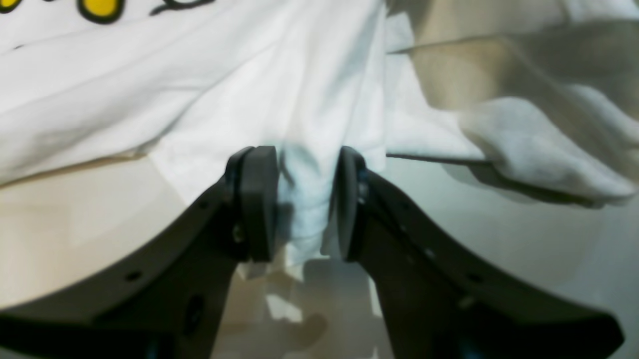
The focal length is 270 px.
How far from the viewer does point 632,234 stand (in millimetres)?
154

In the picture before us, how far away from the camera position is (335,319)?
0.418ft

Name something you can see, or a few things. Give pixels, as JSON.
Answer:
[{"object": "white cloth", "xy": [304, 150]}]

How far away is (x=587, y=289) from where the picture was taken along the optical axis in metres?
0.150

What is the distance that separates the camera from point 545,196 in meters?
0.149
